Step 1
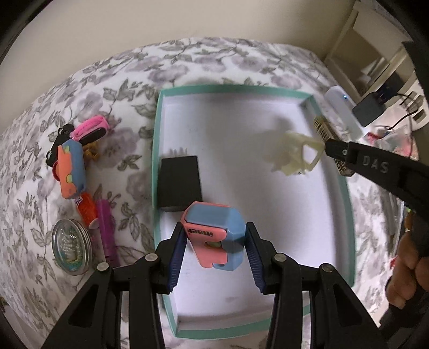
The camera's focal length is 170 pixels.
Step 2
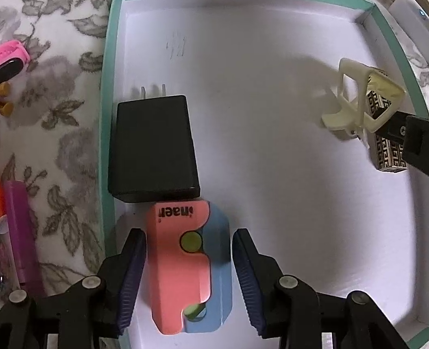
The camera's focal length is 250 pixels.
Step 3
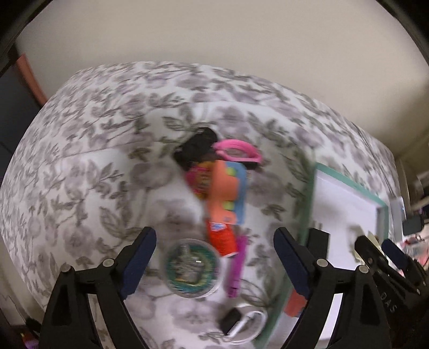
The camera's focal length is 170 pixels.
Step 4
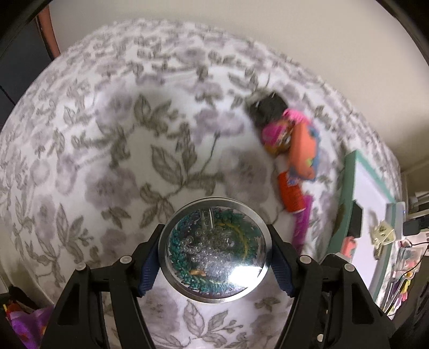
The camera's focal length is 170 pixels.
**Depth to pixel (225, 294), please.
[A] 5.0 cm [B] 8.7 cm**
[B]

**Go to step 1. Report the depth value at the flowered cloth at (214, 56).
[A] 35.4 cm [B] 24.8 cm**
[B]

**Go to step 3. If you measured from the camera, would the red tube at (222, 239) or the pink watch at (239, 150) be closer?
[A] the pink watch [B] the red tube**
[B]

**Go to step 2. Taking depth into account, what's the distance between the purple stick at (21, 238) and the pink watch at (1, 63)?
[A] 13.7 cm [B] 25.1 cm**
[A]

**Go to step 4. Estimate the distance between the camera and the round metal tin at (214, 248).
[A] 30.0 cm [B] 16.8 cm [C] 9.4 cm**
[C]

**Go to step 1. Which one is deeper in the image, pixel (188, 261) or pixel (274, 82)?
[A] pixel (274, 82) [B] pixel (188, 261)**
[A]

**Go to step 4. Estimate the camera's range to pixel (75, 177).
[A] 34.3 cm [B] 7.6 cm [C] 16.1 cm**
[C]

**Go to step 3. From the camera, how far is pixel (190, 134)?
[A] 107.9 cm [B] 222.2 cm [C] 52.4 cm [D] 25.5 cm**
[D]

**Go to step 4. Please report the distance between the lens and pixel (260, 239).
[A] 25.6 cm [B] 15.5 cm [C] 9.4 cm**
[C]

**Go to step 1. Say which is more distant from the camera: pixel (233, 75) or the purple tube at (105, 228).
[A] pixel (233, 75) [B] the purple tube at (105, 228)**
[A]

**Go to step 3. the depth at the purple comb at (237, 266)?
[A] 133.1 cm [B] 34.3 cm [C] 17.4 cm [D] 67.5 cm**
[C]

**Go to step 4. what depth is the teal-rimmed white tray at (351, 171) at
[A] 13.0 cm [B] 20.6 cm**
[B]

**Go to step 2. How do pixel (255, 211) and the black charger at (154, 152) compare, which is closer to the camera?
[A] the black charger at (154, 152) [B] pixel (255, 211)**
[A]

